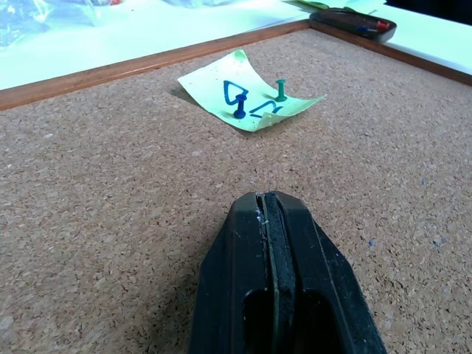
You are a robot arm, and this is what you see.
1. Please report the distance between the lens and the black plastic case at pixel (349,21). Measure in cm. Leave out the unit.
33.1
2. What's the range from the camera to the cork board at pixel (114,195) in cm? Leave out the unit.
11.7
